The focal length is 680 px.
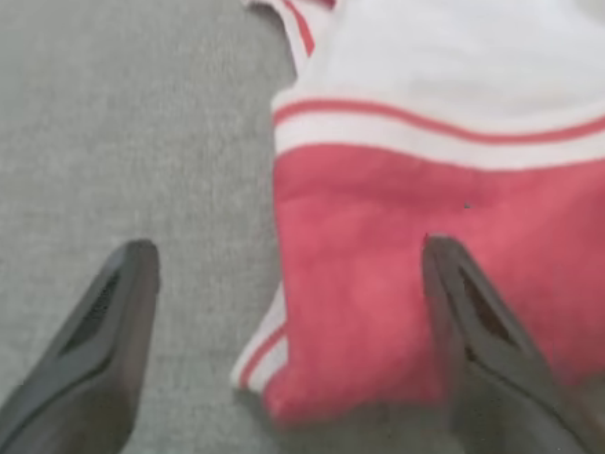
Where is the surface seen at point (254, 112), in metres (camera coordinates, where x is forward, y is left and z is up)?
(0.177, 0.013, 0.030)

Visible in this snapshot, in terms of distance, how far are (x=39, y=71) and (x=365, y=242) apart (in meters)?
0.13

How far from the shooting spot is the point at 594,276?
115 millimetres

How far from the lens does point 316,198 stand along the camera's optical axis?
12.0 centimetres

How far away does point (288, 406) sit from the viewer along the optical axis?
10.1 cm

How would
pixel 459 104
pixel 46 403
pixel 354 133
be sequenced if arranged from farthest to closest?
pixel 459 104, pixel 354 133, pixel 46 403

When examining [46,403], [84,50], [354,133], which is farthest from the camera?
[84,50]

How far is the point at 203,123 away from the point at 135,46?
0.05 meters

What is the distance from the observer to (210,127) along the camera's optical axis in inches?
6.83

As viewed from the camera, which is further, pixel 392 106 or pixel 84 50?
pixel 84 50

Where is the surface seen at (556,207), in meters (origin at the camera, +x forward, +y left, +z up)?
(0.122, -0.046, 0.004)

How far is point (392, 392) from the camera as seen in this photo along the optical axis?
0.11 metres

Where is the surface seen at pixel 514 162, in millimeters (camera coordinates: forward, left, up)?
(134, -42, 13)

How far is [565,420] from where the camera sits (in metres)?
0.07

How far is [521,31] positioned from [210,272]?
108mm

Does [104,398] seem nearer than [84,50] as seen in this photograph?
Yes

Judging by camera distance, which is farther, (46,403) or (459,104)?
(459,104)

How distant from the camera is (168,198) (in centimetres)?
15.6

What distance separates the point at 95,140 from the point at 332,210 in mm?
82

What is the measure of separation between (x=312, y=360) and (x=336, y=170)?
0.120 ft

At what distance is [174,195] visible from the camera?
0.514 ft

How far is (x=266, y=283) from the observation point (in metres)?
0.14

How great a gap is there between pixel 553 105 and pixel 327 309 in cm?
7.7
